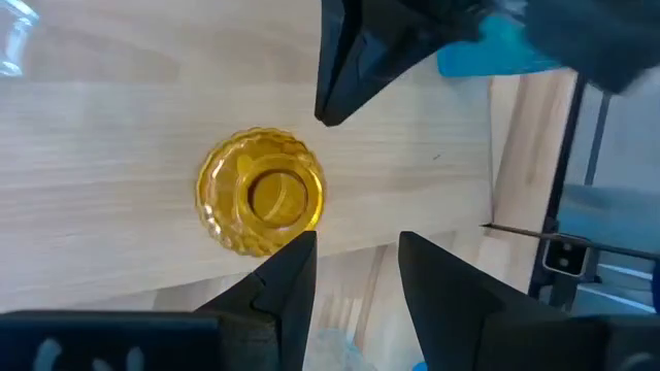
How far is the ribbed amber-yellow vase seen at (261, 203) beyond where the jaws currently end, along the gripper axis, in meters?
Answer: 0.03 m
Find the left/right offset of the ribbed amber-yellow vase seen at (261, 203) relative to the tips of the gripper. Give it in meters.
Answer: left by 0.04 m
